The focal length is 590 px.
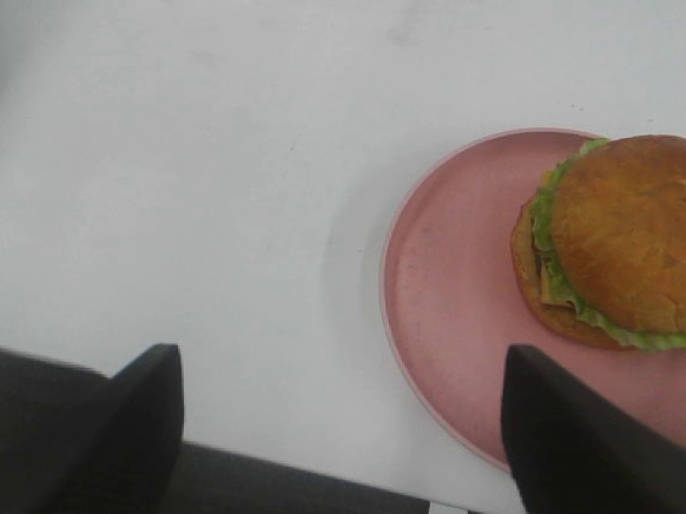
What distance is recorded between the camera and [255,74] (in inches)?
16.41

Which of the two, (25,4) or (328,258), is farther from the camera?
(25,4)

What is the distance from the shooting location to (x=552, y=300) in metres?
0.316

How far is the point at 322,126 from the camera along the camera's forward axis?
0.400 metres

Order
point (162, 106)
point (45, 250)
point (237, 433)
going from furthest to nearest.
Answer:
point (162, 106), point (45, 250), point (237, 433)

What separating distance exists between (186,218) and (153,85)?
4.32 inches

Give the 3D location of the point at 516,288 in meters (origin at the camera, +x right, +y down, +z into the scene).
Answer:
(0.103, 0.018, 0.350)

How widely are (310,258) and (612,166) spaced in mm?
174

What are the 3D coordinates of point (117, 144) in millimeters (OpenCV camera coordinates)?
(-150, -75, 391)

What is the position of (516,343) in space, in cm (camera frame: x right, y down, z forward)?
(9.9, 4.9, 33.7)

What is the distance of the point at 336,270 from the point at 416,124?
0.122m

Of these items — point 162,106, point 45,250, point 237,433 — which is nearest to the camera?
point 237,433

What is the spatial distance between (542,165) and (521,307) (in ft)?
0.316

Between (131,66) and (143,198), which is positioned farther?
(131,66)

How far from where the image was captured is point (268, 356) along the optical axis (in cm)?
33.7

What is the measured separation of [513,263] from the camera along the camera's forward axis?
35.5 cm

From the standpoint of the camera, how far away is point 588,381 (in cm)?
33.3

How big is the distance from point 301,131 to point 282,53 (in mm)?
70

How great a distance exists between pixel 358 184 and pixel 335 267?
6.0cm

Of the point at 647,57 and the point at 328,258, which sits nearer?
the point at 328,258

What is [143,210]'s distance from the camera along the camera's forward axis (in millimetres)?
372

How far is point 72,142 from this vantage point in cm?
39.1

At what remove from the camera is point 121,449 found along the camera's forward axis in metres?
0.089
